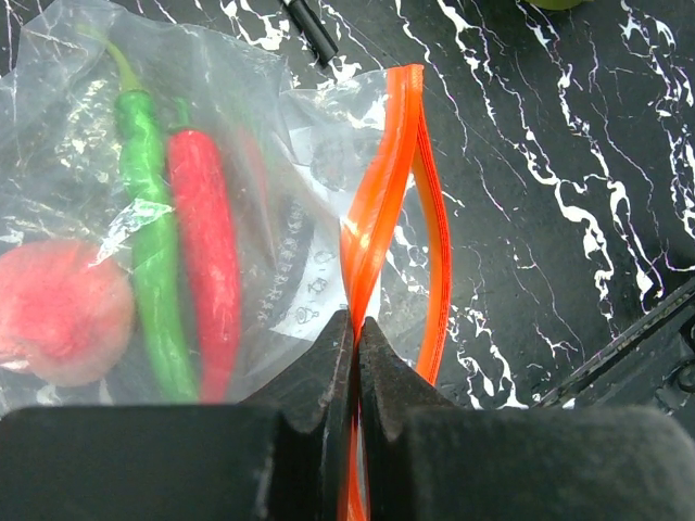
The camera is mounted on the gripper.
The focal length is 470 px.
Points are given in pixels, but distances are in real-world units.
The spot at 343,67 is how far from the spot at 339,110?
about 2.9 centimeters
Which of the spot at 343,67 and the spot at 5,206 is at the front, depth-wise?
the spot at 5,206
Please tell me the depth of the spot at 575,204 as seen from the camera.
about 35.8 centimeters
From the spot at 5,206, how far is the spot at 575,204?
about 37.7 centimeters
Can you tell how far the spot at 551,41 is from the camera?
about 35.6 centimeters
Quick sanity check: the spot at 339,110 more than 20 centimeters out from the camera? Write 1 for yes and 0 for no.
1
